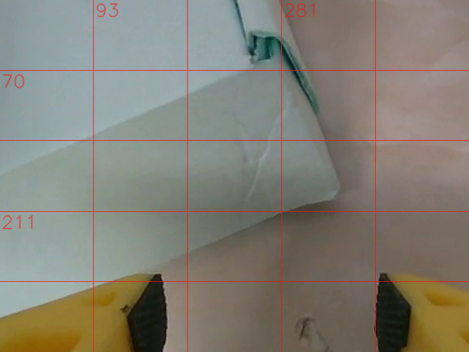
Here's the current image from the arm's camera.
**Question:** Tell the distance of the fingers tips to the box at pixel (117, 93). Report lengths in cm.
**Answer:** 4.8

